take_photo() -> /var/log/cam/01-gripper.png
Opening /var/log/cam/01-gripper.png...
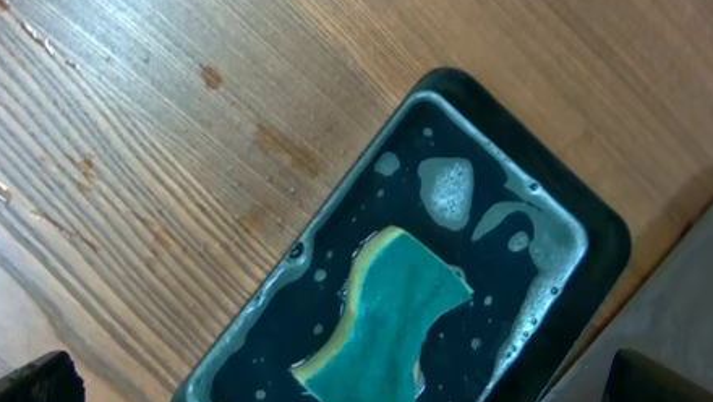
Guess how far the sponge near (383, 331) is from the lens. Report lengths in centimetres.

33.7 cm

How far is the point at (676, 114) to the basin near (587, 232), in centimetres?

12.5 cm

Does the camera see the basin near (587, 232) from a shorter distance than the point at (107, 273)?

no

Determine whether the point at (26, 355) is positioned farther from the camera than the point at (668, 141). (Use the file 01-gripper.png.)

no

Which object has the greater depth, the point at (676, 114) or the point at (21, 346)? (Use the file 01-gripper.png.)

the point at (676, 114)

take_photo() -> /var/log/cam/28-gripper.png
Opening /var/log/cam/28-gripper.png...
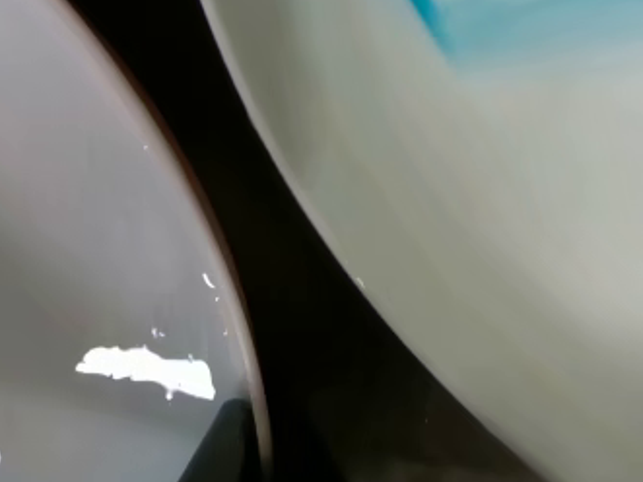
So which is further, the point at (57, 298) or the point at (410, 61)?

the point at (57, 298)

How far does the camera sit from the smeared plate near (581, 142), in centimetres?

7.9 cm

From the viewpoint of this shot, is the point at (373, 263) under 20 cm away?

yes

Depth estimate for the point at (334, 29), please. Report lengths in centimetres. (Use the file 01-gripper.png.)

33.9 cm

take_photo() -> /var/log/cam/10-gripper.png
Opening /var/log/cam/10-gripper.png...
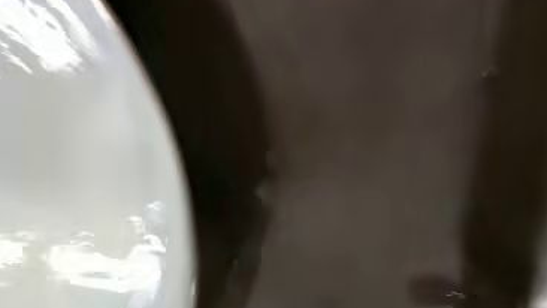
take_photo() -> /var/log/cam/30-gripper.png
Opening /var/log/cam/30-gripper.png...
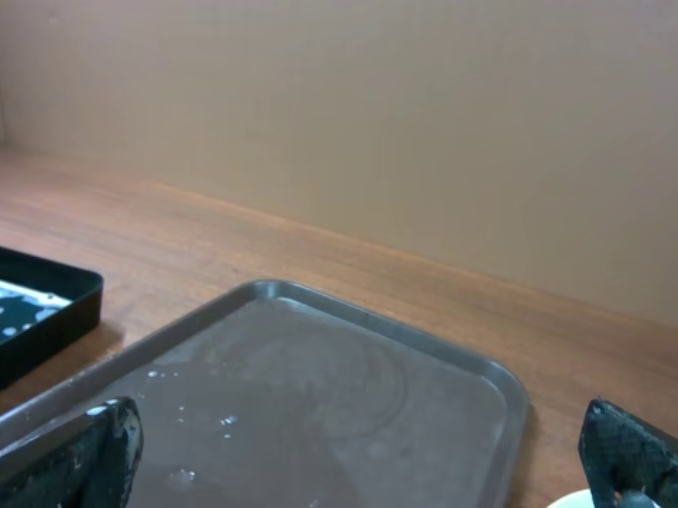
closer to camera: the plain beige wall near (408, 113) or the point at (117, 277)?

the point at (117, 277)

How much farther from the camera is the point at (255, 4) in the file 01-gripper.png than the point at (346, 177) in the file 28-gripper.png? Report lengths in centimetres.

24.1 cm

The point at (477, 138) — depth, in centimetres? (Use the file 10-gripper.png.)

10.8 cm

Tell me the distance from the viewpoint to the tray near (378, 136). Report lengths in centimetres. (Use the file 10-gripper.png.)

11.1 cm

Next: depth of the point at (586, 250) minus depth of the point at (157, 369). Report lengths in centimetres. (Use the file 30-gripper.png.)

18.2 cm

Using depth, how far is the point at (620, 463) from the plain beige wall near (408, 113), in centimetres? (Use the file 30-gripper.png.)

56.1 cm

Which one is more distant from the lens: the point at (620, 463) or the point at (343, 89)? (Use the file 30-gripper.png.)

the point at (343, 89)

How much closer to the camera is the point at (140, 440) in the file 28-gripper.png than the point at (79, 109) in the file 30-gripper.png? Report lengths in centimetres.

72.3 cm

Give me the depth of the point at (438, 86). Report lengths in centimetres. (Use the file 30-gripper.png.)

56.5 cm

